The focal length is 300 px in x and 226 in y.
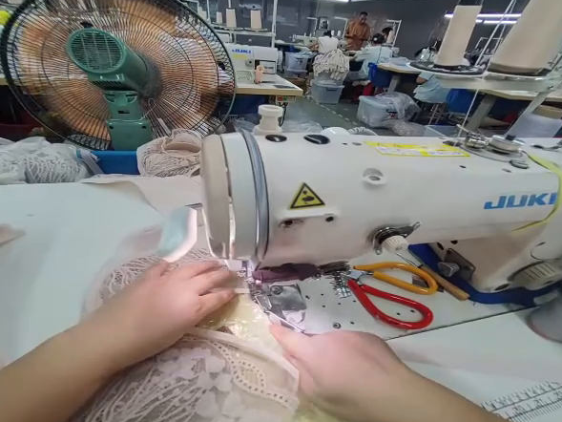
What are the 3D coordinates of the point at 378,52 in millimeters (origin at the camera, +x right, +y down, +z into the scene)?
(1361, -2922, 3973)

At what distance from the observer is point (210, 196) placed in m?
0.167

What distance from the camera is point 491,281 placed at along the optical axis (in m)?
0.331

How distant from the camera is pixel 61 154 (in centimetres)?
61.7

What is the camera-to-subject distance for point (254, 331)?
309 millimetres

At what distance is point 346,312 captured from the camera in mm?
340

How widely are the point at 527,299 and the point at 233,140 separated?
0.443m

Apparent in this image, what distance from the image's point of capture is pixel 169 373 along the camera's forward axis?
0.247m

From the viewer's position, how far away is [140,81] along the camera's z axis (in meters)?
0.651

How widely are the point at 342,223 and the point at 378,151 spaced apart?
0.075m

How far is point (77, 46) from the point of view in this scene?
52.2 centimetres

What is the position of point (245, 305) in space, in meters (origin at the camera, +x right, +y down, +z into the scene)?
(-0.037, 0.136, 0.336)

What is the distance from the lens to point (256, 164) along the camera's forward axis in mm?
167

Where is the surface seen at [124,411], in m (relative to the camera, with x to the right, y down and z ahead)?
(-0.109, 0.187, 0.225)
